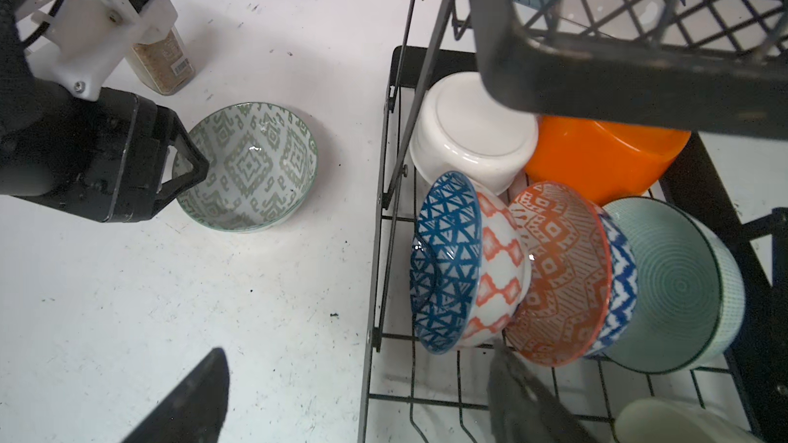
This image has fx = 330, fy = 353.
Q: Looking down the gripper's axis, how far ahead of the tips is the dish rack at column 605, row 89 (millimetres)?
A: Roughly 10 millimetres.
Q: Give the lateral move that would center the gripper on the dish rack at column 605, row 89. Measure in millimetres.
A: From here, 55 millimetres right.
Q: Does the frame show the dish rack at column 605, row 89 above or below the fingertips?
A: In the frame, the dish rack at column 605, row 89 is above the fingertips.
